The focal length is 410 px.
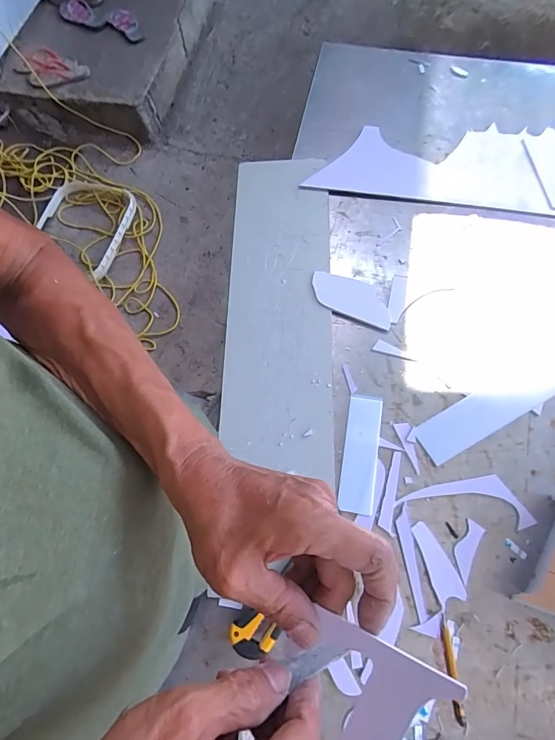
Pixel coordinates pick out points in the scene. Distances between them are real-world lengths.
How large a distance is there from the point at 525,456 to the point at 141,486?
427 millimetres

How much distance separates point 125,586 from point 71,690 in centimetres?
5.5

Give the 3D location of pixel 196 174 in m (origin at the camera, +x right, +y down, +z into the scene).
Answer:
(-0.319, -0.767, 1.595)

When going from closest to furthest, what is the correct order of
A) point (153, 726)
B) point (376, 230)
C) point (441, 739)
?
point (153, 726) → point (441, 739) → point (376, 230)

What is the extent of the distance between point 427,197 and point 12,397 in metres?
0.576

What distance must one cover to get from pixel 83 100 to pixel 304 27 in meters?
1.328

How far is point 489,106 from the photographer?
673mm

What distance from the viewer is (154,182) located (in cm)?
157.8

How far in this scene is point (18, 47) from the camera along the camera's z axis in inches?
61.14

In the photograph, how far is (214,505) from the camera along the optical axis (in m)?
0.227

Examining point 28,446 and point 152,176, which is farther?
point 152,176

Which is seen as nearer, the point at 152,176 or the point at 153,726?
the point at 153,726

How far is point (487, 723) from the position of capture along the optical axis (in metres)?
0.386

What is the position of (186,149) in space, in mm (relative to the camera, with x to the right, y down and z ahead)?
(-369, -893, 1643)

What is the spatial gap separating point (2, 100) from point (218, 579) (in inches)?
82.44

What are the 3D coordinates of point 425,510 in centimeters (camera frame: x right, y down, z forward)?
(16.4, 15.6, 45.2)

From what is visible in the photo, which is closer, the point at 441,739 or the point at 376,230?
the point at 441,739

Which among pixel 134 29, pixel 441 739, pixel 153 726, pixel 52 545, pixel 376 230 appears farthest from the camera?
pixel 134 29

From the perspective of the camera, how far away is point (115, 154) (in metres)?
1.657

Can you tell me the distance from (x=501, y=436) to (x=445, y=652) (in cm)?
23.6

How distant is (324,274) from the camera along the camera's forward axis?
55.3cm

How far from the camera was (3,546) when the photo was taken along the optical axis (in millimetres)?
208

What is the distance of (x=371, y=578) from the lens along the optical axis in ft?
0.708
